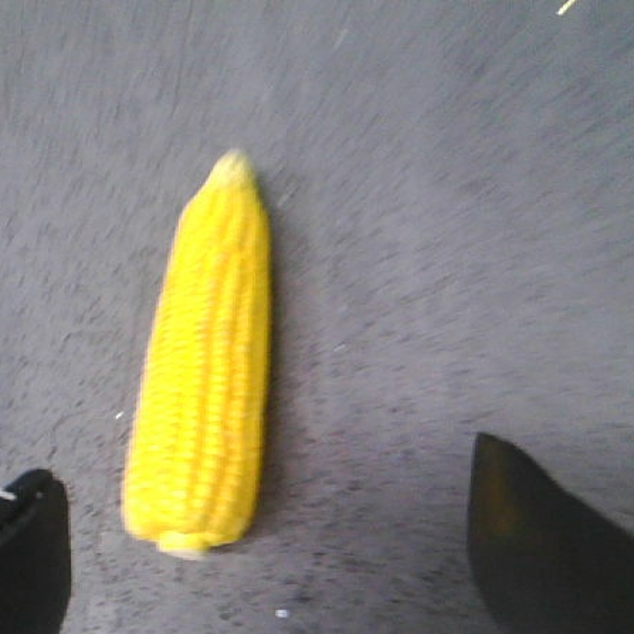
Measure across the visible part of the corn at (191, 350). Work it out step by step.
Actual span ≈ 4.8 cm
Edge pixels: (150, 343), (267, 364)
Apparent span = √((267 − 150)² + (364 − 343)²) = 119 px
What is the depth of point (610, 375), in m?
0.30
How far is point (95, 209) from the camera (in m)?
0.37
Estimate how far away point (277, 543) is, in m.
0.28
